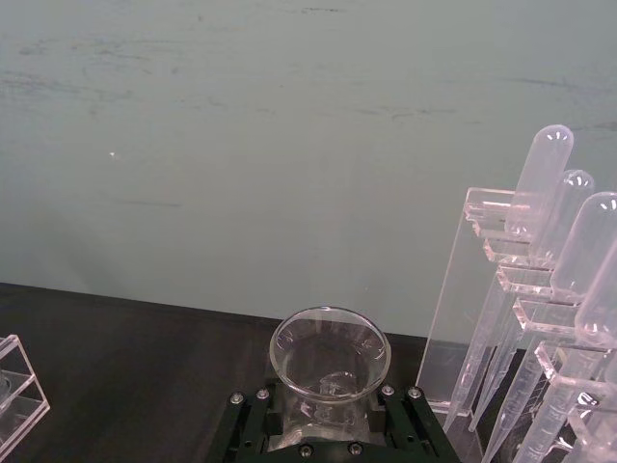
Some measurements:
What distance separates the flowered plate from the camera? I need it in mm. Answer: Not found
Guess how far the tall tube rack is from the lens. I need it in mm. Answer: 133 millimeters
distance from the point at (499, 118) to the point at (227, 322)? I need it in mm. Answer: 430 millimeters
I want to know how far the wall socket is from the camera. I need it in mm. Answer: Can't see any wall socket
